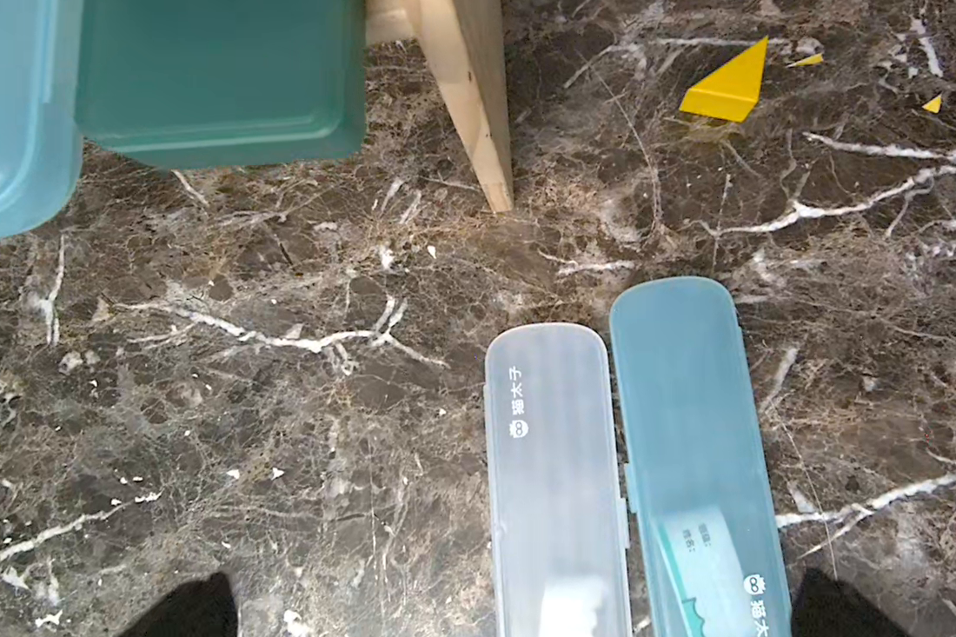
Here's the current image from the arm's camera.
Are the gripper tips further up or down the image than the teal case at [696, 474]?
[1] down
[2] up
1
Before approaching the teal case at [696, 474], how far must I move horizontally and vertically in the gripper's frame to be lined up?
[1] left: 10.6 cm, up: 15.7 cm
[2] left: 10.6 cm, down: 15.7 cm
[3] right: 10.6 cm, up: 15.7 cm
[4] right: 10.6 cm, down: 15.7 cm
4
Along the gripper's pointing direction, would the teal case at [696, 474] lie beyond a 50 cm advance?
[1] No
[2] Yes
1
